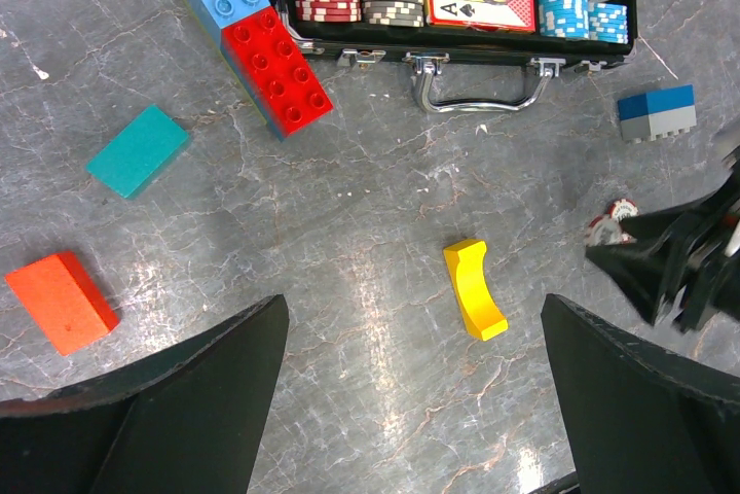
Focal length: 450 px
Question: How far left/right must the TCP travel to sit in line with the yellow curved block seen at x=484, y=318? (Unit: cm)
Answer: right: 5.3 cm

Question: Test item: indicate whether the teal block seen at x=142, y=149 is located left or right of the gripper.
Answer: left

Question: Give the distance from the end effector fingertips to the orange block seen at x=58, y=292. (Unit: cm)
Answer: 20.9 cm

Question: In the direction the gripper is pointing, how far off is the teal block seen at x=142, y=149? (Unit: cm)
Answer: 11.9 cm

